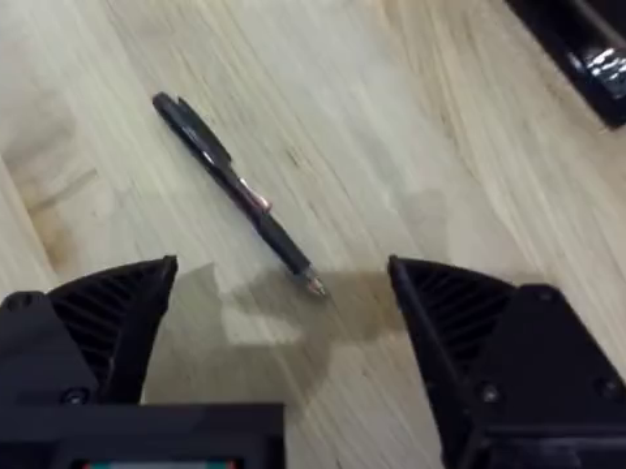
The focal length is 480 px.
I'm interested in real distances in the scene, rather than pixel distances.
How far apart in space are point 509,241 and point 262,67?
16.8 centimetres

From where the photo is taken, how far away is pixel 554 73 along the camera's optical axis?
279 mm

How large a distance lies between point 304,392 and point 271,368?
2.1cm

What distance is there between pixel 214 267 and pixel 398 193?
10.9 centimetres

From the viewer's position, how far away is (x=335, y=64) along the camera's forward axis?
27.6 centimetres

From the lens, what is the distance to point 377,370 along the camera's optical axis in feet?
0.830

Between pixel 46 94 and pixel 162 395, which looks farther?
pixel 46 94

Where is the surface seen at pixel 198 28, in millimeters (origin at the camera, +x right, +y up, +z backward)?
(-68, 123, -277)

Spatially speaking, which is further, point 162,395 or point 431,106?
point 431,106

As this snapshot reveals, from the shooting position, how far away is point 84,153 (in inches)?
10.43

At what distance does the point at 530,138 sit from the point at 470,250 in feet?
0.237

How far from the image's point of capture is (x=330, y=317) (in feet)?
0.841

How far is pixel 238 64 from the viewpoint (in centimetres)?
27.4

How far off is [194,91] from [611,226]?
24.0 cm

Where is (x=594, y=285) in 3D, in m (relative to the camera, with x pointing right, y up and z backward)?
(0.147, -0.027, -0.262)

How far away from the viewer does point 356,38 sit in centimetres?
27.8

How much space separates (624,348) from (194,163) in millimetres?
247

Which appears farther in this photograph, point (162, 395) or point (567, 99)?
point (567, 99)

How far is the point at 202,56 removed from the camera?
0.274 metres

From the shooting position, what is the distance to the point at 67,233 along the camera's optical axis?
258mm

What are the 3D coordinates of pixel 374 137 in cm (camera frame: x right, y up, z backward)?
(3.4, 5.5, -27.0)
